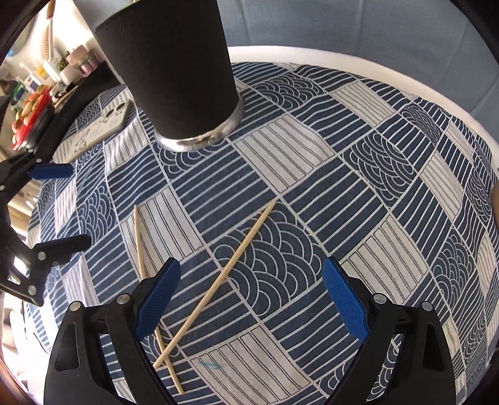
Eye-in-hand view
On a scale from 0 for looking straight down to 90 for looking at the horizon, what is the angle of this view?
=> Approx. 23°.
